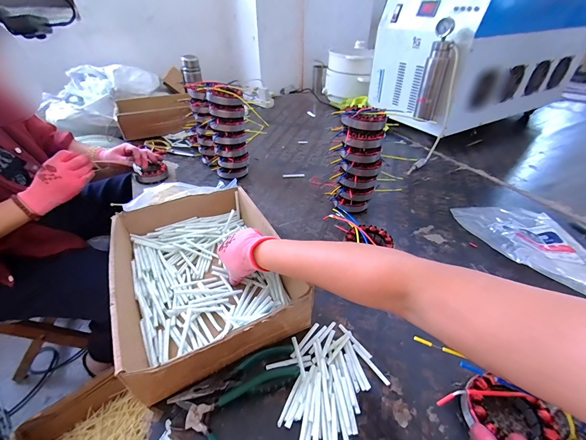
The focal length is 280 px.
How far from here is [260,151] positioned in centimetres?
93.5

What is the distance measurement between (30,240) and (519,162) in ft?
4.447

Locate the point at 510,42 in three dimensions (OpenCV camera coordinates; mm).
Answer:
(650, -528, 825)

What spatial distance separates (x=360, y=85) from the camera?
3.902 ft

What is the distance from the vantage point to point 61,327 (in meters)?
0.811

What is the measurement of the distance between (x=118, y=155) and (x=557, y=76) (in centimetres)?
159.7

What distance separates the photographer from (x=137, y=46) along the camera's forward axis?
1.446 metres

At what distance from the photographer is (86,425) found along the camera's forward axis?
61.3 cm

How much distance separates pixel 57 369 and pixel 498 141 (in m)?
1.741

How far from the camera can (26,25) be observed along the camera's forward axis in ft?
1.653

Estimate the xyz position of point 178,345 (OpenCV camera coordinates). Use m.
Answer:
(-0.162, 0.178, 0.392)

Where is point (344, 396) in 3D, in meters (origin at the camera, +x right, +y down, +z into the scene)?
(0.064, 0.219, 0.342)

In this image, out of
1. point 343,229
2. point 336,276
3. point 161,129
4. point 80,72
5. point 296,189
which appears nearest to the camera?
point 336,276

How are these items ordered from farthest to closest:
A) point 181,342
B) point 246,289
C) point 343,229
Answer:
point 343,229, point 246,289, point 181,342

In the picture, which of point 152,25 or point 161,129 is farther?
point 152,25

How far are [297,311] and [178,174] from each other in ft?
1.925

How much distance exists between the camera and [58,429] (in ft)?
1.982

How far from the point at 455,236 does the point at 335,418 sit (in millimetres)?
446

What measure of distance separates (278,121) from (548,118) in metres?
1.112

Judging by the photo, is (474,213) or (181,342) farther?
(474,213)

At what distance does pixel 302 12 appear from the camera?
1.365m

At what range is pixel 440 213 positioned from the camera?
2.163 ft

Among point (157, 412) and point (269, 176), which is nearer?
point (157, 412)
